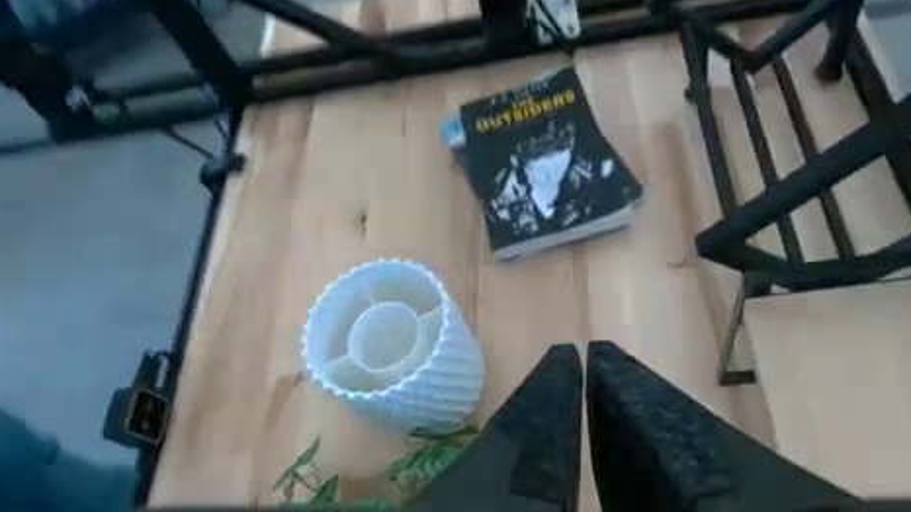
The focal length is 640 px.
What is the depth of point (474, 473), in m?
0.063
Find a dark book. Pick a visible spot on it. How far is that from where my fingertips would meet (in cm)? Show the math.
Where the fingertips would meet: pixel (586, 375), depth ≈ 10.9 cm
Dark book: pixel (558, 190), depth ≈ 64.5 cm
Forward = object depth - fingertip depth = 64.5 - 10.9 = 53.6 cm
Right of the fingertips ≈ 2.3 cm
Down from the fingertips ≈ -9.7 cm
Straight-line distance = sqrt(forward^2 + right^2 + down^2) = sqrt(53.6^2 + 2.3^2 + (-9.7)^2) = 54.5 cm
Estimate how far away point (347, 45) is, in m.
0.761
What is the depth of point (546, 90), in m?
0.718
